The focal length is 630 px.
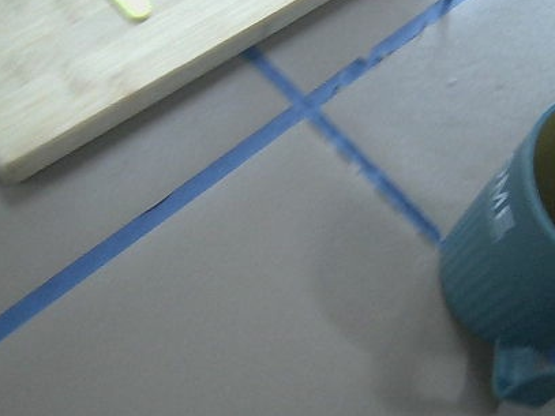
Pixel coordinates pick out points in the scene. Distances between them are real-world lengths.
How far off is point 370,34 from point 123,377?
0.263 metres

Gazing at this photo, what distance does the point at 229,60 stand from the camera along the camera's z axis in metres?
0.380

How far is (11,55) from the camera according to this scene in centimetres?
33.8

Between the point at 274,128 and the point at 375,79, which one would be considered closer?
the point at 274,128

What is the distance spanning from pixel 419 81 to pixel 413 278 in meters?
0.140

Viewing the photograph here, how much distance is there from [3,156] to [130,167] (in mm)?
59

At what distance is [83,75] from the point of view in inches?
13.23

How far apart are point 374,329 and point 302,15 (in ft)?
0.705

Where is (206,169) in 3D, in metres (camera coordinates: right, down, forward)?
(-0.037, -0.020, 0.332)

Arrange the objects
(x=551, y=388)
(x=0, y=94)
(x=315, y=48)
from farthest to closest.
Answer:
(x=315, y=48), (x=0, y=94), (x=551, y=388)

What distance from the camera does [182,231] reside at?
0.307 metres

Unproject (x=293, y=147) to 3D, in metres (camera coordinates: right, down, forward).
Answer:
(0.009, -0.033, 0.347)

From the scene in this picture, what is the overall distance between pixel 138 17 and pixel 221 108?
0.070 meters

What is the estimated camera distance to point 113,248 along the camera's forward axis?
299 millimetres

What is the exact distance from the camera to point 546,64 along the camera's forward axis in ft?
1.374

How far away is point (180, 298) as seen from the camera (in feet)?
0.938

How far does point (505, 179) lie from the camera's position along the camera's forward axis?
274 millimetres

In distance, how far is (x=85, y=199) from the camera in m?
0.312

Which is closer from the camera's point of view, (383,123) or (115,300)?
(115,300)

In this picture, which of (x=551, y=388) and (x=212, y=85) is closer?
(x=551, y=388)

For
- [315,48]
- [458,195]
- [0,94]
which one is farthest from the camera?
[315,48]

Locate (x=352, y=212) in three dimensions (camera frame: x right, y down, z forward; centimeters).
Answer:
(3.9, 0.2, 32.8)

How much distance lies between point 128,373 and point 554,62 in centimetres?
33.5
